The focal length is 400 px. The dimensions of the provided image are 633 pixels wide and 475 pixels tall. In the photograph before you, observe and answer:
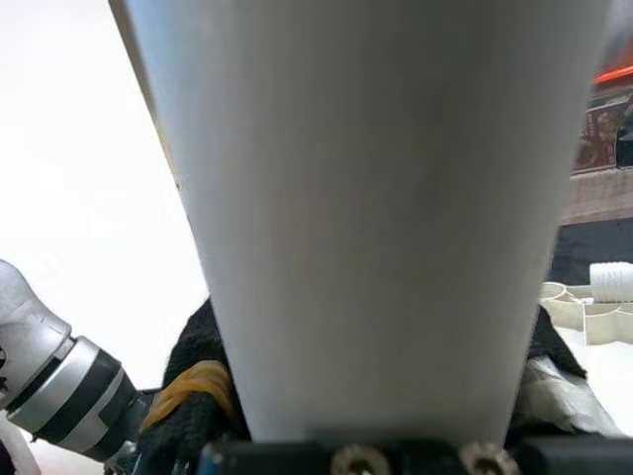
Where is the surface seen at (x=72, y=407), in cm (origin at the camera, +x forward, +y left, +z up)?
(26.8, 16.4, -11.8)

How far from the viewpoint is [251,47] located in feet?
0.132

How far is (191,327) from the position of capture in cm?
7.5

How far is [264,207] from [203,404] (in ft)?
0.128

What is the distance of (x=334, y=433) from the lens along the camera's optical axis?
63 mm

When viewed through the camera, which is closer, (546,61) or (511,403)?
(546,61)

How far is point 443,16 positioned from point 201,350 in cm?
6.2

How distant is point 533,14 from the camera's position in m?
0.038

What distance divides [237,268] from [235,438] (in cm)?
3.3

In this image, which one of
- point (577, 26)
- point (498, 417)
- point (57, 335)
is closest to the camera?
point (577, 26)

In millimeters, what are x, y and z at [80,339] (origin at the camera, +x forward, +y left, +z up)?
(286, 170, -77)

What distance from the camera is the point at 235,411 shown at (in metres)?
0.068

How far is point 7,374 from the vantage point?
0.254m

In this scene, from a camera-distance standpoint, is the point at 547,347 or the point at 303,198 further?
the point at 547,347

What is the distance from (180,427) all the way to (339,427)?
0.086ft

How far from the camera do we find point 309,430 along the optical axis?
2.54 inches

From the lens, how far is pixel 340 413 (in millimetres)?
61

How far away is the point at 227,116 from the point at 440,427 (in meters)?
0.054

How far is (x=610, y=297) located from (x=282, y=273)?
0.490 meters

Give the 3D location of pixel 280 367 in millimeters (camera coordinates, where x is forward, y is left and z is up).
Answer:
(60, 5, -20)

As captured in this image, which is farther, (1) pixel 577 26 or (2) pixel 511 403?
(2) pixel 511 403

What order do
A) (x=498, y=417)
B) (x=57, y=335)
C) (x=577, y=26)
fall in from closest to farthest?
1. (x=577, y=26)
2. (x=498, y=417)
3. (x=57, y=335)

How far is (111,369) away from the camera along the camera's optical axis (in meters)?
0.290
